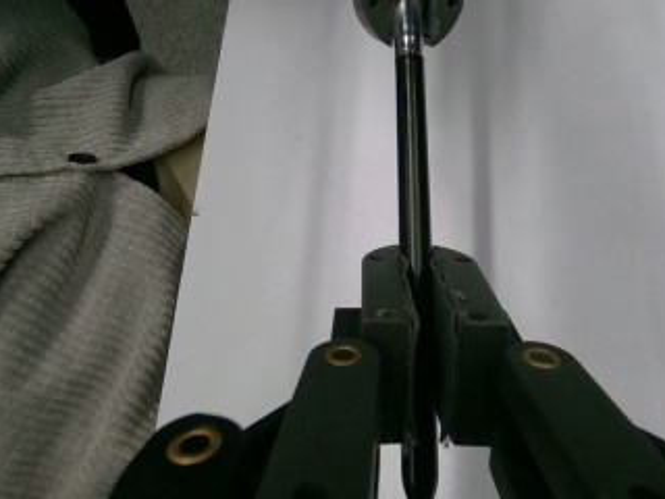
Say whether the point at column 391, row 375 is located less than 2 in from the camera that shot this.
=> No
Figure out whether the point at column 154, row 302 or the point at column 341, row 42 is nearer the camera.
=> The point at column 341, row 42
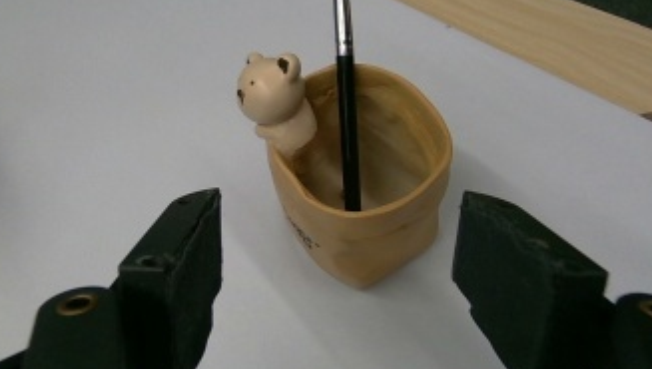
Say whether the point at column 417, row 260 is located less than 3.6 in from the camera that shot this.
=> No
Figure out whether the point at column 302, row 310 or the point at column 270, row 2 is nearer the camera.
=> The point at column 302, row 310
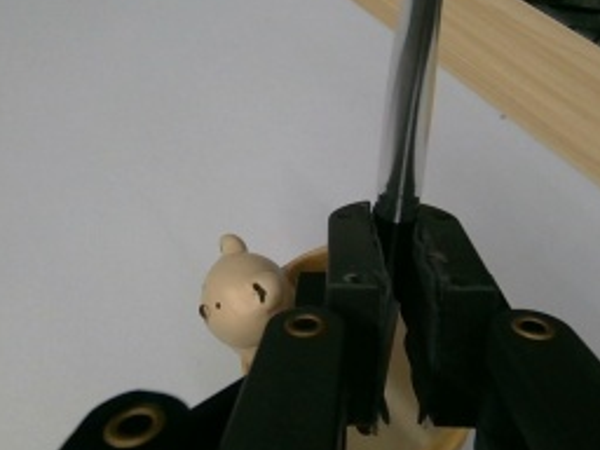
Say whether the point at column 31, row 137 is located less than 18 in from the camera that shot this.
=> Yes
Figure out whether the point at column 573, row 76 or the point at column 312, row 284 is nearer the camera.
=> The point at column 312, row 284
